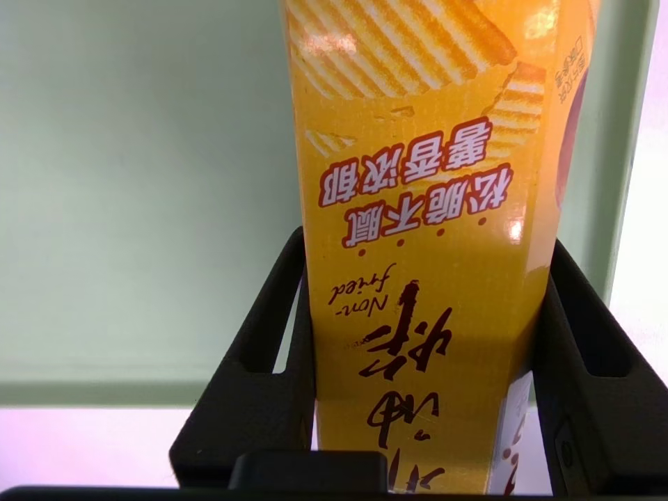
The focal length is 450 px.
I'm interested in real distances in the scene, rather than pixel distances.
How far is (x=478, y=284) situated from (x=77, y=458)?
0.295 metres

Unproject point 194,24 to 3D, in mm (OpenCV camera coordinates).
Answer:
(-49, -80, 165)

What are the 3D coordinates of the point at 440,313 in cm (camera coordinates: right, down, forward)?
(2.2, 1.3, 9.1)

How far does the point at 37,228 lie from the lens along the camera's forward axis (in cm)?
21.6

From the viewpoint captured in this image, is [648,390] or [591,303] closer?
[648,390]

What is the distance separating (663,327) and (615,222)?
2.43 inches

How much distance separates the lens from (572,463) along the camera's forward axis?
7.6 centimetres

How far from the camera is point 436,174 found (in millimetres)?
81

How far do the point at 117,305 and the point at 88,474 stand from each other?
0.138 meters

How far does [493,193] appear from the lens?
0.080 metres

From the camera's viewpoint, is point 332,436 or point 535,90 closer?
point 535,90

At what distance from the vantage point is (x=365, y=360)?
0.098 m

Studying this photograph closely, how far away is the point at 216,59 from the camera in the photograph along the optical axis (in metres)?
0.170

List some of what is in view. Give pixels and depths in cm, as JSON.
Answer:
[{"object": "long yellow carton", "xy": [424, 209], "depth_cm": 8.3}]

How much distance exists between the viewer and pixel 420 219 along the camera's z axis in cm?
8.4

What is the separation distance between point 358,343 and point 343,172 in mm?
37

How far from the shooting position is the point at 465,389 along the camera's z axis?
97 mm

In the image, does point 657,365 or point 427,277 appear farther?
point 657,365
